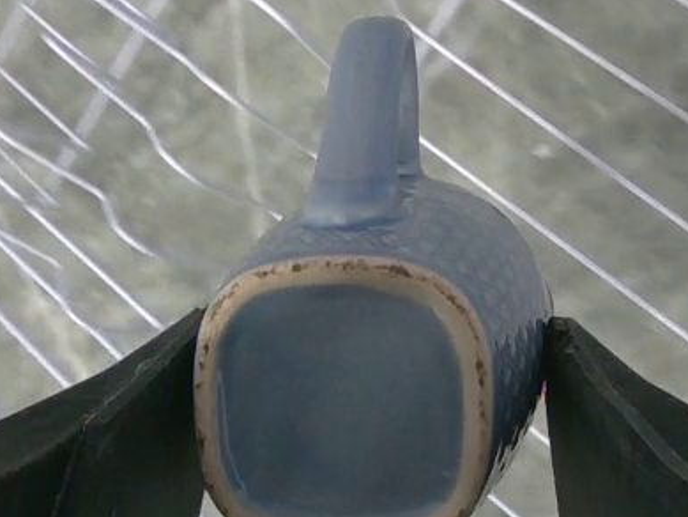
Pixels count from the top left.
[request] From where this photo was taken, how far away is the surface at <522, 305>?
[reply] 12.6 centimetres
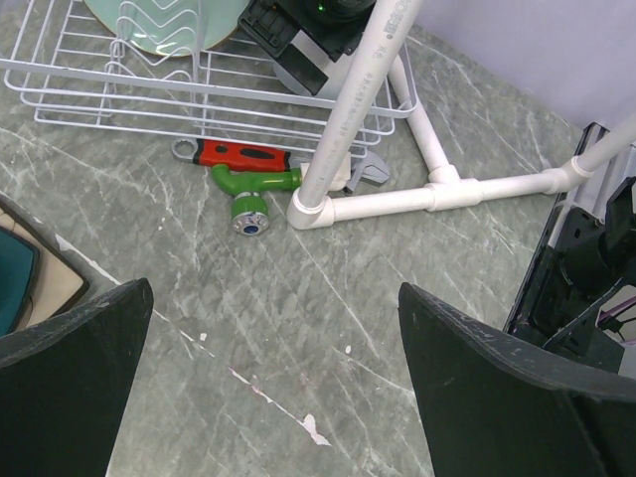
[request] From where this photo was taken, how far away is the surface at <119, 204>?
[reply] 43.2 centimetres
